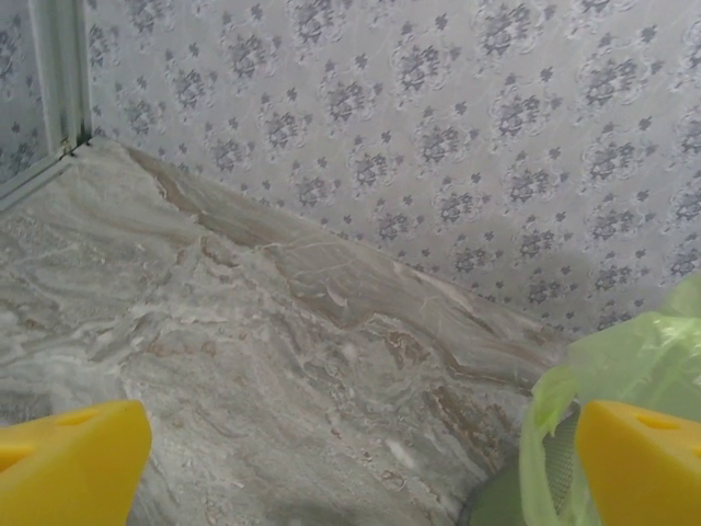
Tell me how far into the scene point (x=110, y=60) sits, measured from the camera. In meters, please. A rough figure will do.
approximately 0.49 m
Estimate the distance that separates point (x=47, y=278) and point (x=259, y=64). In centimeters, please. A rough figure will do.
approximately 30 cm
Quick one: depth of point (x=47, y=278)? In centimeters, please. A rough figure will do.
approximately 38 cm
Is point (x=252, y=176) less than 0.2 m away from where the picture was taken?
no
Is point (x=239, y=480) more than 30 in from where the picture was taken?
no
